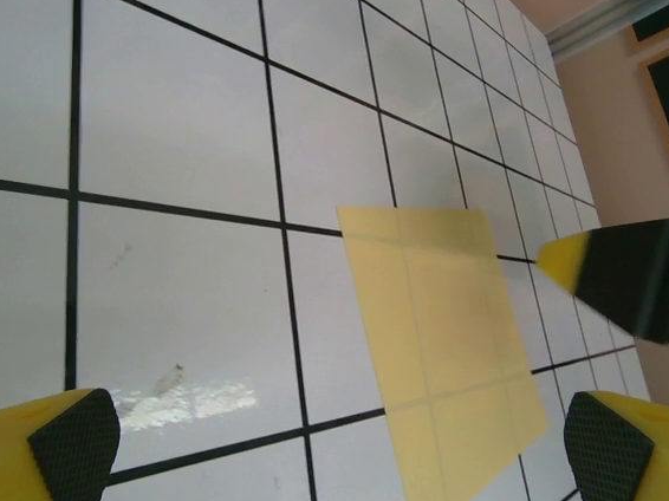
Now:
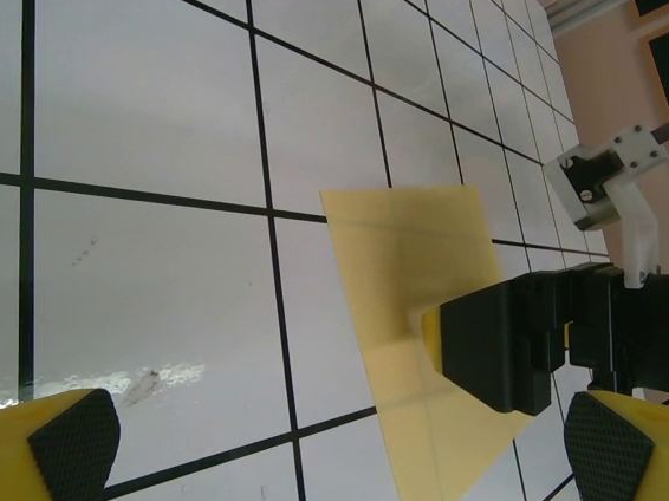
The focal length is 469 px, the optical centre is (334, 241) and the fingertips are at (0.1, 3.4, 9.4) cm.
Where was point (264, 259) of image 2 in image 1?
[278, 268]
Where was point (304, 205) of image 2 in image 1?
[314, 219]
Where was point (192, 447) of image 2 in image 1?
[210, 436]
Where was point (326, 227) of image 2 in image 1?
[339, 240]
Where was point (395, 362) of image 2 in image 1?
[403, 367]
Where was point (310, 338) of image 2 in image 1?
[321, 342]
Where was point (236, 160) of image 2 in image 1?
[253, 177]
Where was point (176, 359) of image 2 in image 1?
[198, 357]
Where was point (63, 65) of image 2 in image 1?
[103, 94]
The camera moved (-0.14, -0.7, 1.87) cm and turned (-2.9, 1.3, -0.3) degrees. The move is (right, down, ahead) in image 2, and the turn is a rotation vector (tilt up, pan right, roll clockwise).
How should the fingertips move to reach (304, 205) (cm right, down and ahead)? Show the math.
Match in image 1: (314, 219)
Lens distortion: small
Without the rotation = (314, 219) rotated by (2.9, -1.3, 0.3) degrees = (303, 195)
Parallax in y = 195 - 205 = -10 px
Pixels from centre = 195 - 241 = -46 px
Depth = (focal length * move down - pixels from centre * move ahead) / parallax = (469 * (-0.7) - (-46) * 1.87) / (-10) = (-328.3 - (-86.02)) / (-10) = -242.28 / (-10) = 24.2 cm
Right of the camera = (x - centre x) * depth / focal length = (304 - 334) * 24.2 / 469 = -1.5 cm
Down from the camera = (y - centre y) * depth / focal length = (205 - 241) * 24.2 / 469 = -1.9 cm
From the fingertips = (right, down, depth) - fingertips = (-1.5, -1.9, 24.2) - (0.1, 3.4, 9.4) = (-1.6, -5.3, 14.8) cm
Between the fingers? no
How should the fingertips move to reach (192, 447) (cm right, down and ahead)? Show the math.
Match in image 1: (210, 436)
Lens distortion: small
Without the rotation = (210, 436) rotated by (2.9, -1.3, 0.3) degrees = (200, 409)
Parallax in y = 409 - 447 = -38 px
Pixels from centre = 409 - 241 = 168 px
Depth = (focal length * move down - pixels from centre * move ahead) / parallax = (469 * (-0.7) - 168 * 1.87) / (-38) = (-328.3 - 314.16) / (-38) = -642.46 / (-38) = 16.9 cm
Right of the camera = (x - centre x) * depth / focal length = (192 - 334) * 16.9 / 469 = -5.1 cm
Down from the camera = (y - centre y) * depth / focal length = (447 - 241) * 16.9 / 469 = 7.4 cm
From the fingertips = (right, down, depth) - fingertips = (-5.1, 7.4, 16.9) - (0.1, 3.4, 9.4) = (-5.2, 4.0, 7.5) cm
Between the fingers? no
